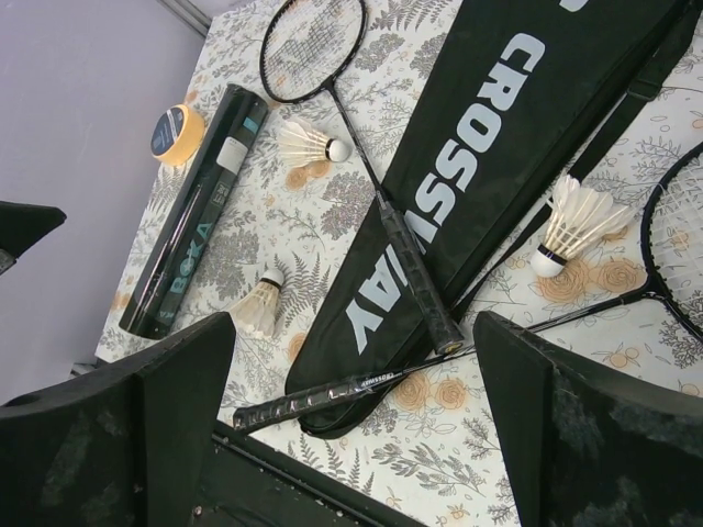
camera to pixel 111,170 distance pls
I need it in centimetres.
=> The depth is 80.0 centimetres.
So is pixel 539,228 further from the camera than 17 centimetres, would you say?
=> Yes
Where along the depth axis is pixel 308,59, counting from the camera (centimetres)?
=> 65.3 centimetres, roughly.
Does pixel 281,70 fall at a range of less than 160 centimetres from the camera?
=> Yes
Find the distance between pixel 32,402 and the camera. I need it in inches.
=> I'd estimate 2.9 inches.
